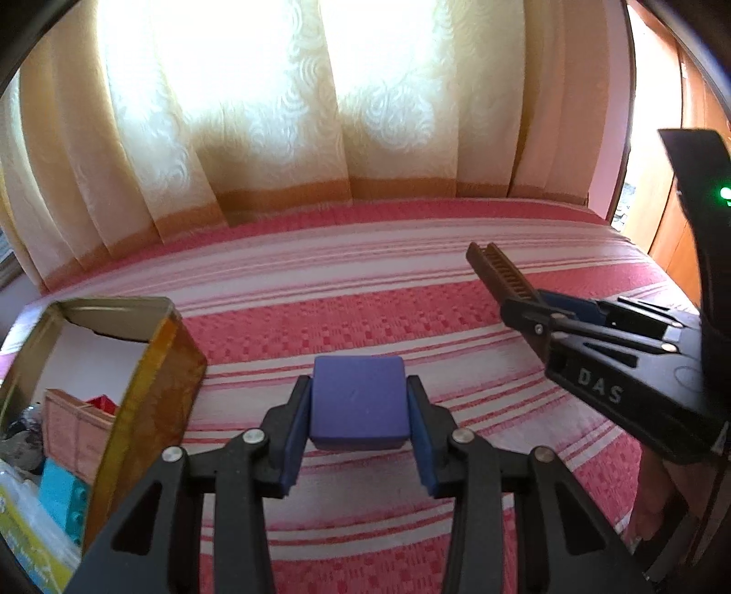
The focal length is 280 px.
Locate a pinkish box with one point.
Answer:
(75, 430)

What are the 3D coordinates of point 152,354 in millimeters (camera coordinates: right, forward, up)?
(-103, 112, -21)

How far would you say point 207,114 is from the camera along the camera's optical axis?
0.765ft

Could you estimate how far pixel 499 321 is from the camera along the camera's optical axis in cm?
19.2

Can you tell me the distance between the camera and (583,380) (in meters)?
0.071

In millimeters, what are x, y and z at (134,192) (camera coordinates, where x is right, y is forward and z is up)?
(-269, 233, 146)

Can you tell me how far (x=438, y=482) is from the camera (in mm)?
64

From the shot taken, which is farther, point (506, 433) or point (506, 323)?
point (506, 323)

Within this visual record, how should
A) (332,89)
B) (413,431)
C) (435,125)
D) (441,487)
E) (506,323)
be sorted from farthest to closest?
(435,125) → (332,89) → (506,323) → (413,431) → (441,487)

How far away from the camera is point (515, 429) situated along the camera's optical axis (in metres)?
0.131

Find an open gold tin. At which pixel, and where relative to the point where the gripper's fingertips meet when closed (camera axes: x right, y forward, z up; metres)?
[150,379], offset (-0.102, -0.023, 0.002)

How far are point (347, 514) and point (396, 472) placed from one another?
32 millimetres

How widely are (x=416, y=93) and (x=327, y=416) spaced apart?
0.331 metres

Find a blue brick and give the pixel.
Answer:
[62, 495]

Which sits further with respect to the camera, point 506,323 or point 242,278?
point 242,278

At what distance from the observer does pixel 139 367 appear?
0.331ft

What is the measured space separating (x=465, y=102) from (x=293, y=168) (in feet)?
0.809

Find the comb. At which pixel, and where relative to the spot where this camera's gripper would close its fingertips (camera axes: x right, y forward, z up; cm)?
(500,269), offset (9.8, 4.2, 6.4)

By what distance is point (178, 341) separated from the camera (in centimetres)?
13.5

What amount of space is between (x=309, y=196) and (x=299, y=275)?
0.449 ft

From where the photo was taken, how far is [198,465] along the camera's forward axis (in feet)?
0.214

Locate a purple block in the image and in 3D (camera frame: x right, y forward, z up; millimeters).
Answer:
(357, 402), at (0, 105, -35)
